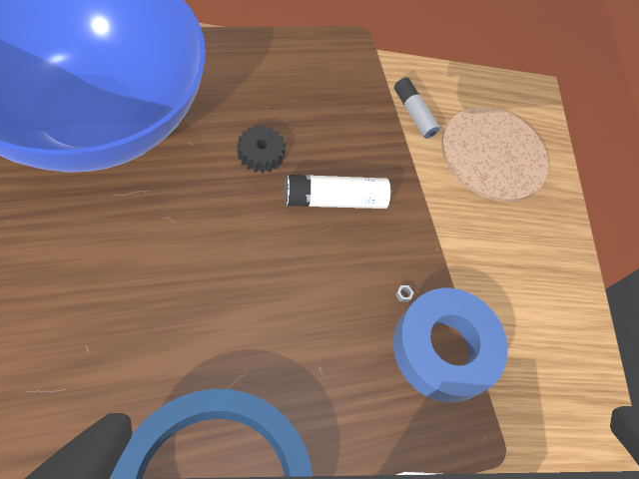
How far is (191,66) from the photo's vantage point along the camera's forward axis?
376mm

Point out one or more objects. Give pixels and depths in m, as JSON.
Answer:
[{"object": "coaster", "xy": [494, 154], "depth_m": 0.436}, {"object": "nut", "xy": [407, 290], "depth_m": 0.372}, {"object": "gear", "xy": [261, 149], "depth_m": 0.392}, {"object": "bowl", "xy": [61, 76], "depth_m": 0.400}, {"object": "battery", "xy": [336, 192], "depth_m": 0.377}]

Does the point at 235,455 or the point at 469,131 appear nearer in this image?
the point at 235,455

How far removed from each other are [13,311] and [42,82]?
0.163 m

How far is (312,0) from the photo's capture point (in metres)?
1.662

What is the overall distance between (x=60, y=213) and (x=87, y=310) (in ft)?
0.223

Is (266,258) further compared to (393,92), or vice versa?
(393,92)

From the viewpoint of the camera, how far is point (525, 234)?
412mm

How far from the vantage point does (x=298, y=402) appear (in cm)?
33.0

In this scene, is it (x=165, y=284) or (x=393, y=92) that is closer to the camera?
(x=165, y=284)

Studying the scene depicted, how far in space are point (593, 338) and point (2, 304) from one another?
37.1 centimetres

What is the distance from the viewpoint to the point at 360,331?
356 mm

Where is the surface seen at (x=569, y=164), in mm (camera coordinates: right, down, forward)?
(200, -60, 450)

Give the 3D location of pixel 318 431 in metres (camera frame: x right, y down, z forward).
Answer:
(-0.001, 0.109, 0.325)

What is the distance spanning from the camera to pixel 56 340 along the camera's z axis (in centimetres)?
32.4

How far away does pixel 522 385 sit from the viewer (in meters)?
0.358

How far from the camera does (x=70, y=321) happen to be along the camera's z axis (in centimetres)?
33.0

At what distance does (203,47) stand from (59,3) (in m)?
0.116
